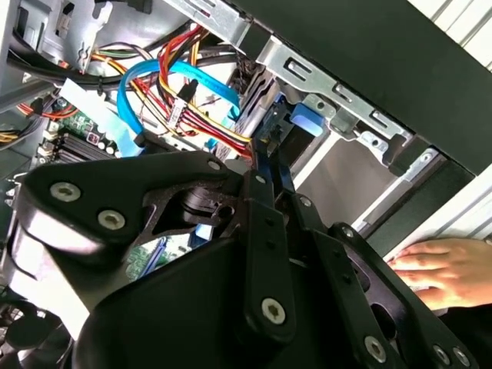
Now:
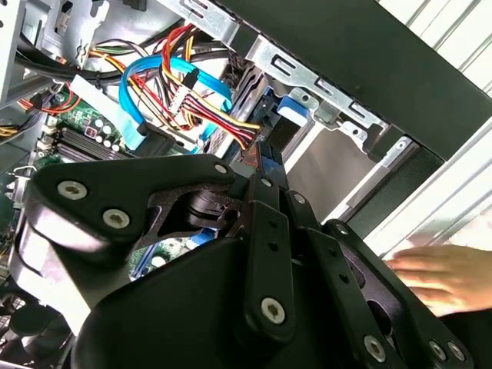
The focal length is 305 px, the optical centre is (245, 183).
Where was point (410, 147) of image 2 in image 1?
[436, 160]
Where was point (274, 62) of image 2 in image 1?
[288, 66]
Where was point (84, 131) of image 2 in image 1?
[86, 137]
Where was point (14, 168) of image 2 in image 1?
[15, 175]
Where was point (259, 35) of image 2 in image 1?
[271, 36]
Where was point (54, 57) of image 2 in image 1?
[56, 60]
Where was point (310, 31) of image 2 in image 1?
[328, 31]
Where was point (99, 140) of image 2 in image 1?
[101, 146]
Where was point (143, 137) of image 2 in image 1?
[140, 149]
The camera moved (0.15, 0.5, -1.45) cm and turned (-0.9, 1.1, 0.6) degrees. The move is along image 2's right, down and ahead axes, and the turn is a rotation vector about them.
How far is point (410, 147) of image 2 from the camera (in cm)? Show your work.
Same point in image 1: (436, 160)
Lens distortion: small
Without the rotation = (436, 160) rotated by (0.9, -1.1, -0.6) degrees = (428, 154)
Parallax in x = 428 − 410 = 18 px
Pixels from centre = 428 − 245 = 183 px
Depth = (focal length × move right − pixels from centre × move ahead) ÷ parallax = (305 × 0.15 − 183 × (-1.45)) ÷ 18 = (45.75 − (-265.35)) ÷ 18 = 311.1 ÷ 18 = 17.3 cm
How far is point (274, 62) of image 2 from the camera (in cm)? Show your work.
Same point in image 1: (288, 66)
Lens distortion: small
Without the rotation = (288, 66) rotated by (0.9, -1.1, -0.6) degrees = (281, 60)
Parallax in x = 281 − 274 = 7 px, too small to triangulate
Depth by eye ≈ 14.6 cm
